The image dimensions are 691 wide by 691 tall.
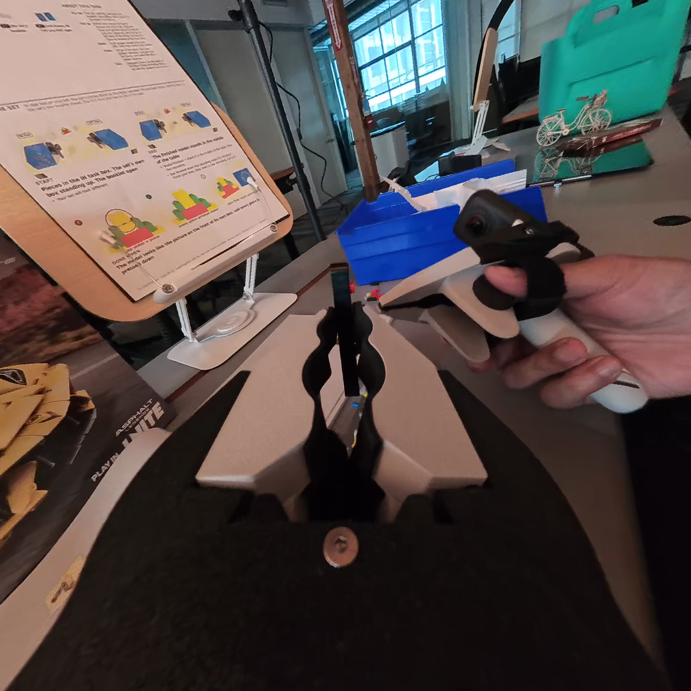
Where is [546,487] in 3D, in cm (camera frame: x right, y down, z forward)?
(4.4, 3.1, 6.3)

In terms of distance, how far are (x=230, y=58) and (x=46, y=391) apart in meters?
5.32

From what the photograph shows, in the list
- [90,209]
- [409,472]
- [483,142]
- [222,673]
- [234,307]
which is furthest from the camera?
[483,142]

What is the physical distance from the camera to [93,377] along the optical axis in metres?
0.30

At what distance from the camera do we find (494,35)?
1.12 m

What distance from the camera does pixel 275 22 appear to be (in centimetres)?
411.8

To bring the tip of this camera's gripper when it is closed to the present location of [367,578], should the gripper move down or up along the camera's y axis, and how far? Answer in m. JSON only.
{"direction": "down", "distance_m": 0.051}

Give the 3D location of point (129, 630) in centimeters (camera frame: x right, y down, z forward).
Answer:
(-3.0, 4.0, 4.1)

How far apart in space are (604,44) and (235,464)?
4.536ft

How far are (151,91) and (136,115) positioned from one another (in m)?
0.05

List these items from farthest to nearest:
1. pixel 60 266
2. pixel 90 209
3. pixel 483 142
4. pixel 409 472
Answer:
pixel 483 142 → pixel 90 209 → pixel 60 266 → pixel 409 472

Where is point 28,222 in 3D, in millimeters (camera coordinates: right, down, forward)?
(-334, -130, 306)

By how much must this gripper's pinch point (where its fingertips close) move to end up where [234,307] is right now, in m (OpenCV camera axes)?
(-0.231, -0.065, 0.452)

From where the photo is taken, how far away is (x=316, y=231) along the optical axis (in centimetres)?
82.8

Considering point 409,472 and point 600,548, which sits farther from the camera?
point 600,548

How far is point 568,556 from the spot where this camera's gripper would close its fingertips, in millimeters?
120

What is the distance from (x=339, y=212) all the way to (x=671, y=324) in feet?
15.22

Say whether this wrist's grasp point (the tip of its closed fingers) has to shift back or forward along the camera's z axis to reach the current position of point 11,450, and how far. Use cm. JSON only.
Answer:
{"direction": "forward", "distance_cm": 9.4}

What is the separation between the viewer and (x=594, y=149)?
0.76 meters

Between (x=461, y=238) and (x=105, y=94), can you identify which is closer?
(x=461, y=238)

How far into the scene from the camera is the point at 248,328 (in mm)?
511

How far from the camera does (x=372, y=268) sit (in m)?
0.49

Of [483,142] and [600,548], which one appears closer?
[600,548]

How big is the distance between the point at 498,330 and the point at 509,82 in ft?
16.96

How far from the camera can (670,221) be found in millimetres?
393

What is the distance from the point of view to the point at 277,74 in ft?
14.15

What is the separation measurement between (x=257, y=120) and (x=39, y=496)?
5288 mm
